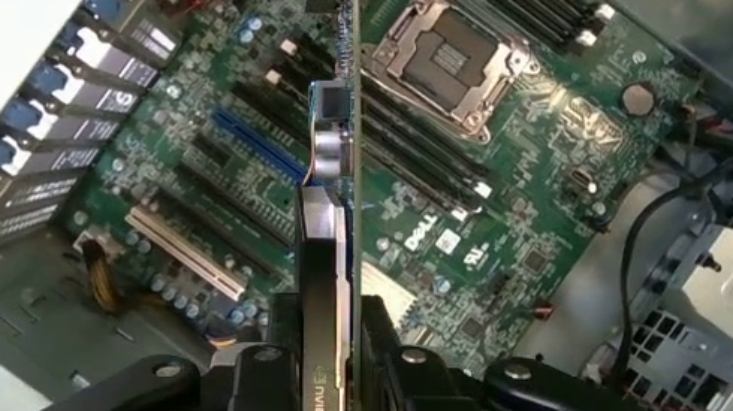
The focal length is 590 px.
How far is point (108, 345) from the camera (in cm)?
29.6
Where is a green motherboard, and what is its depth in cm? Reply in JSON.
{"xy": [210, 156], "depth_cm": 36.6}
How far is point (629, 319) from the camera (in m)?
0.351
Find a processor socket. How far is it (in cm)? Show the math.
Location: (445, 62)
Opposite edges: (393, 24), (501, 96)
Size in pixels = √((501 − 393)² + (96 − 24)²) = 130 px
True size ≈ 8.2 cm
Distance from the camera = focal length × true size / size in pixels = 590 × 8.2 / 130 = 37.2 cm
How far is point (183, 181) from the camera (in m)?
0.372
